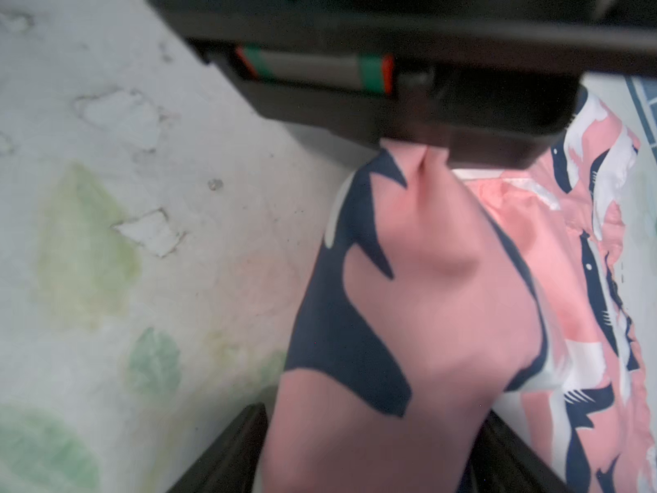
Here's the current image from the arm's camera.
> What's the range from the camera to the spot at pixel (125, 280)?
Along the camera's viewing axis, the spot at pixel (125, 280) is 0.094 meters out.
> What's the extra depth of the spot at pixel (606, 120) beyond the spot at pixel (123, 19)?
With the spot at pixel (123, 19) set to zero depth, the spot at pixel (606, 120) sits at 0.089 meters.
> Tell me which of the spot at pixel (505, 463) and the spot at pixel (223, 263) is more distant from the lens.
Ranking the spot at pixel (505, 463) and the spot at pixel (223, 263) by depth, the farther comes out as the spot at pixel (223, 263).
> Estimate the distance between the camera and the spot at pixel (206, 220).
The distance from the camera to the spot at pixel (206, 220) is 0.105 meters.
